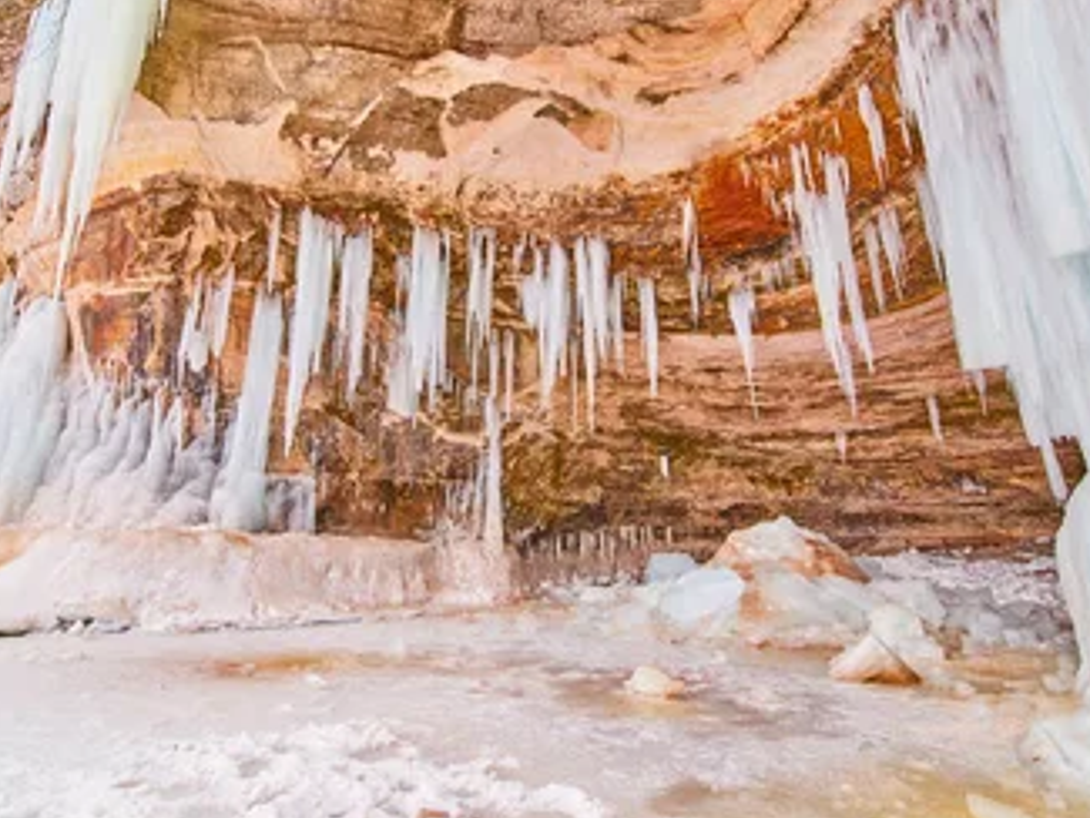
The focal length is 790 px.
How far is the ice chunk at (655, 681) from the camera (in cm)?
304.0
